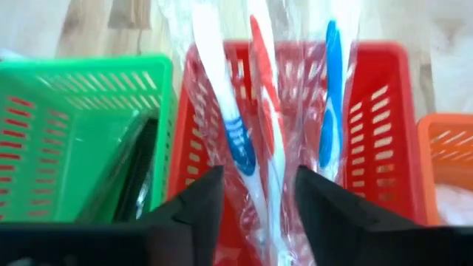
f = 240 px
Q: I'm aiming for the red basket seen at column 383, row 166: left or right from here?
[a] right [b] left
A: [a] right
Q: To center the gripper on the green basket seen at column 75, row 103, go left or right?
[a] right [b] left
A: [b] left
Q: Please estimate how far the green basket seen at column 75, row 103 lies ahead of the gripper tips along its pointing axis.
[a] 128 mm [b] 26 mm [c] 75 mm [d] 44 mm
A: [c] 75 mm
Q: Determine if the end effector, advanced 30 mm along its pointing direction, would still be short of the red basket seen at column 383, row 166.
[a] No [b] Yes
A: [a] No
